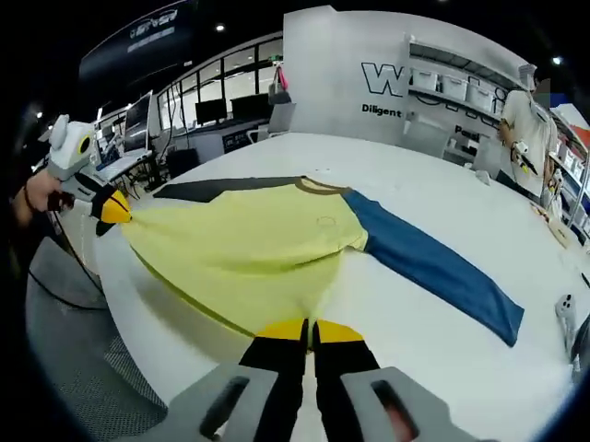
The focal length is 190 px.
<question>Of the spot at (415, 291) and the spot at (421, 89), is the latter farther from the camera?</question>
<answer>Yep.</answer>
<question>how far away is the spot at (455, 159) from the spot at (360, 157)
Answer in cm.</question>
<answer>161.4</answer>
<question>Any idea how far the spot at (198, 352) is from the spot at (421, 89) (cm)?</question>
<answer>224.1</answer>
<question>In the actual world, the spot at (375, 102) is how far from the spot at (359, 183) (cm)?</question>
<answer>232.5</answer>
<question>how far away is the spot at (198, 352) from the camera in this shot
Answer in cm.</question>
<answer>15.4</answer>
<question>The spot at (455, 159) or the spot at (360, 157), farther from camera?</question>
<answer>spot at (455, 159)</answer>
